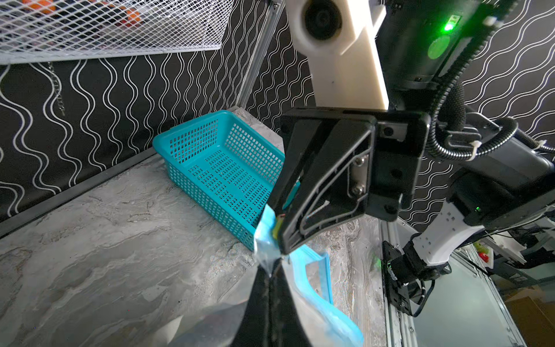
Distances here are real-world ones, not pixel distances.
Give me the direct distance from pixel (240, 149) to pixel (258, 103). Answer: 0.351 m
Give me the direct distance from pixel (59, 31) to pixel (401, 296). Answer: 0.792 m
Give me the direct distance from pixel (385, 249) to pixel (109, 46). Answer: 0.802 m
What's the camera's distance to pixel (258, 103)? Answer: 0.881 m
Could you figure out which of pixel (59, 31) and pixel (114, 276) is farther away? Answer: pixel (114, 276)
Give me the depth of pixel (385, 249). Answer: 0.651 m
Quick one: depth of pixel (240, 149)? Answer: 0.604 m
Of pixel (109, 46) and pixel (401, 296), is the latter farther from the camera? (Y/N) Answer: Y
